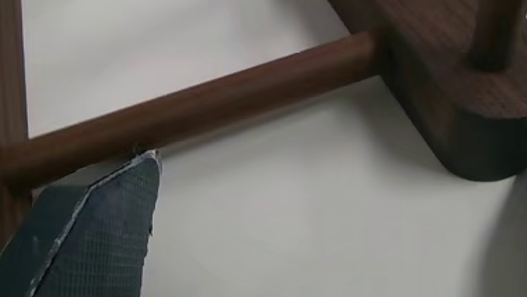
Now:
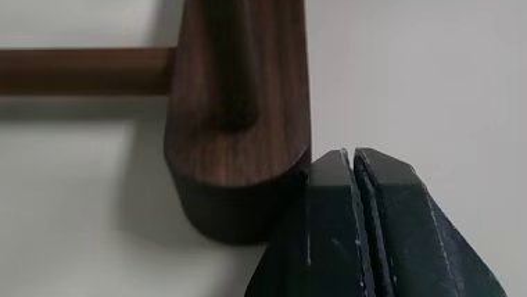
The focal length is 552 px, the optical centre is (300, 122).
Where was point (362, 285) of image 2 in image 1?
on the gripper
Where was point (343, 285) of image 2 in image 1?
on the gripper
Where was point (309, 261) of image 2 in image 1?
on the gripper
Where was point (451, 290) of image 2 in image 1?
on the gripper
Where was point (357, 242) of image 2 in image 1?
on the gripper
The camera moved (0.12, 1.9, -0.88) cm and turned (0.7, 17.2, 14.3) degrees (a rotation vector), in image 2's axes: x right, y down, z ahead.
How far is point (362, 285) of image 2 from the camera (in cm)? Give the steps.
Same point in image 1: it moves with the camera, so can't triangulate
Depth ≈ 6.5 cm
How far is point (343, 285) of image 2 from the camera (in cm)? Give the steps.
Same point in image 1: it moves with the camera, so can't triangulate
Depth ≈ 6.5 cm
